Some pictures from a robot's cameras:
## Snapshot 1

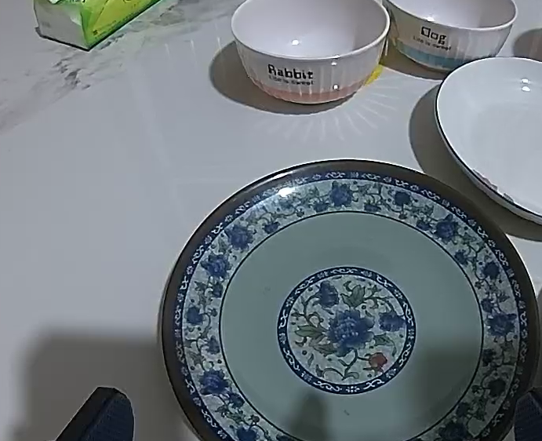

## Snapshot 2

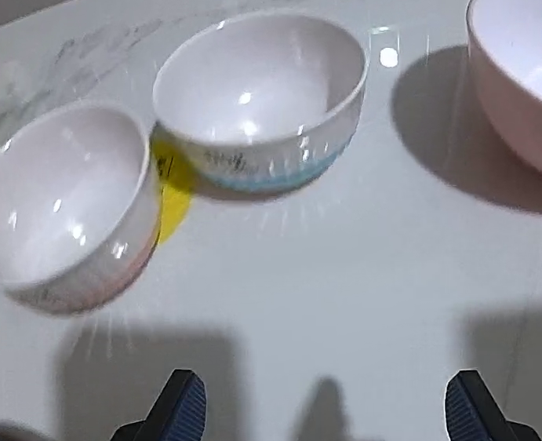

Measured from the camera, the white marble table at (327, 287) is 23 cm away.
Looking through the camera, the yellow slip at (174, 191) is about 29 cm away.
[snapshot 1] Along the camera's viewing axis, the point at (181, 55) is 42 cm out.
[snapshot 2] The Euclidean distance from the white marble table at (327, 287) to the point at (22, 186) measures 18 cm.
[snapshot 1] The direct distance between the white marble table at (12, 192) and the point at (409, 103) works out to 31 cm.
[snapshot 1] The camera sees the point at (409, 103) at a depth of 35 cm.
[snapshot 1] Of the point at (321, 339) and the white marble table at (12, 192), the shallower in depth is the point at (321, 339).
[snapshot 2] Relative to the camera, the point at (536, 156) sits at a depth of 20 cm.
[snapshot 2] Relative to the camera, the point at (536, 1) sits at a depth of 24 cm.
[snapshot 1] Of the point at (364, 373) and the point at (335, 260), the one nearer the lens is the point at (364, 373).
